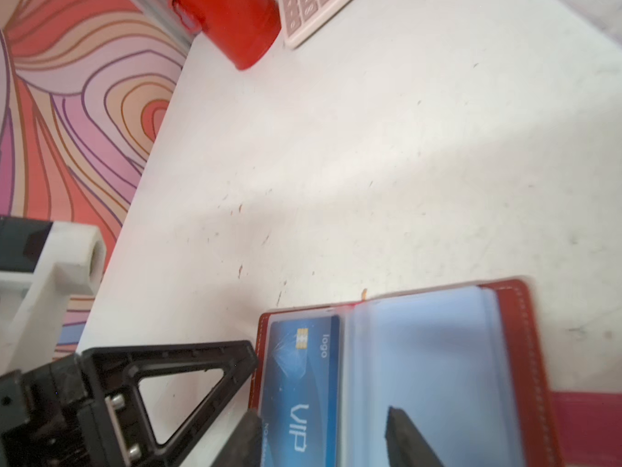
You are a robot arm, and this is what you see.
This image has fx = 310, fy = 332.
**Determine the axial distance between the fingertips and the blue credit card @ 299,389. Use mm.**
57

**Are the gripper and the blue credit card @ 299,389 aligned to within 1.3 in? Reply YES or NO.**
NO

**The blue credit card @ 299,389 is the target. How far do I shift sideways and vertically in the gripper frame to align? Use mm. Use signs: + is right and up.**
[-9, -53]

